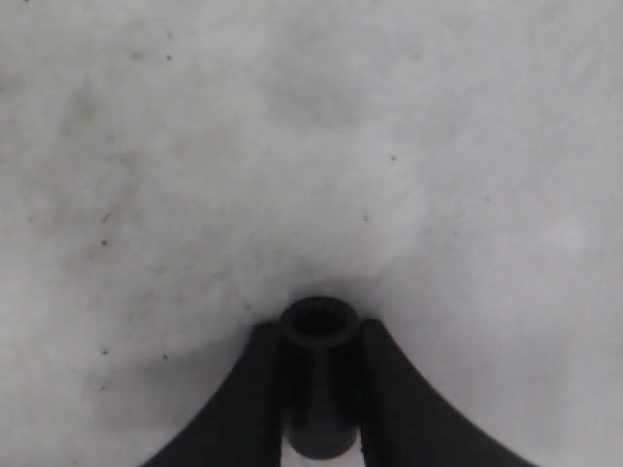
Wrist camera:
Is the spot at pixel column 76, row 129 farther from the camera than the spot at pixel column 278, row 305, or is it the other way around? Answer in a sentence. Ranking the spot at pixel column 76, row 129 and the spot at pixel column 278, row 305 by depth, the farther comes out as the spot at pixel column 278, row 305.
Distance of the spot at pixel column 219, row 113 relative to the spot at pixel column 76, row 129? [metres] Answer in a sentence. The distance from the spot at pixel column 76, row 129 to the spot at pixel column 219, row 113 is 0.03 meters.
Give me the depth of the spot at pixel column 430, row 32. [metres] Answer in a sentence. The range from the camera to the spot at pixel column 430, row 32 is 0.09 meters.
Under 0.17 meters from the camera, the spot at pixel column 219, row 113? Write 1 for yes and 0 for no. 1
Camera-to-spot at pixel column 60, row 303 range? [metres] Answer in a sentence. The picture puts the spot at pixel column 60, row 303 at a depth of 0.10 meters.
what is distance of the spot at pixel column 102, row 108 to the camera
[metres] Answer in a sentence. The camera's distance to the spot at pixel column 102, row 108 comes out to 0.09 meters.
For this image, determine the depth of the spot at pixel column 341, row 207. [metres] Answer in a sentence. The picture puts the spot at pixel column 341, row 207 at a depth of 0.10 meters.
